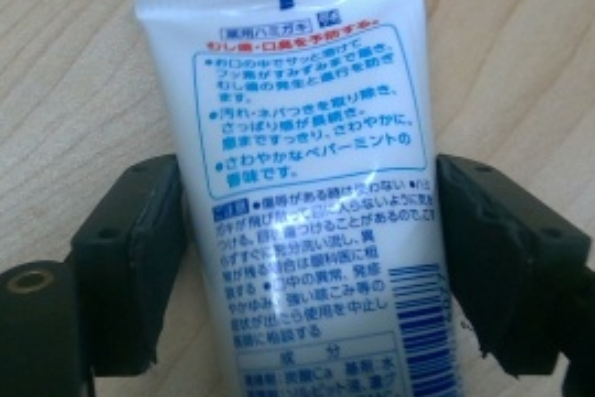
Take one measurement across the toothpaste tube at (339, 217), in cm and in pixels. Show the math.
Real span ≈ 4.5 cm
Opposite edges: (194, 232), (440, 207)
Span in pixels = √((440 − 194)² + (232 − 207)²) = 247 px
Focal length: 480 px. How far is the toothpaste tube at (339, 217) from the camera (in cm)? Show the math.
Distance from the camera = focal length × real span ÷ span in pixels = 480 × 4.5 ÷ 247 = 8.7 cm
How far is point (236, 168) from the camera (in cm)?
8.5
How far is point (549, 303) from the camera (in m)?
0.07
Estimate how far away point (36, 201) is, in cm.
10.8
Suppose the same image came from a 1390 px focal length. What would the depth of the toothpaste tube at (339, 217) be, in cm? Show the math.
Distance from the camera = focal length × real span ÷ span in pixels = 1390 × 4.5 ÷ 247 = 25.3 cm
